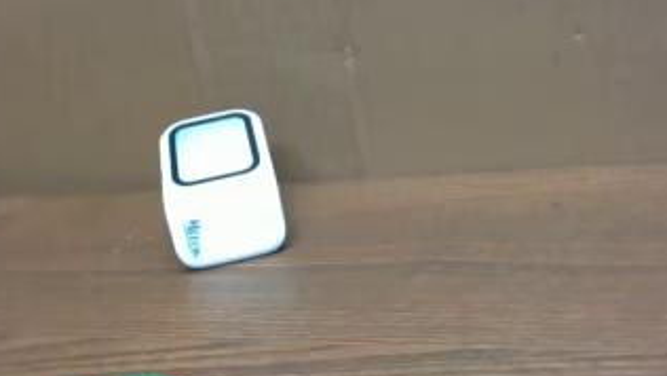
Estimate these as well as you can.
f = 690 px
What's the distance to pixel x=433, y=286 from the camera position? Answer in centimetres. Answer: 47.0 cm
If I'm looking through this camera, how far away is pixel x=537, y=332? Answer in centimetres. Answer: 40.7 cm
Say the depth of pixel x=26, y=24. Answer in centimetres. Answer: 68.4 cm
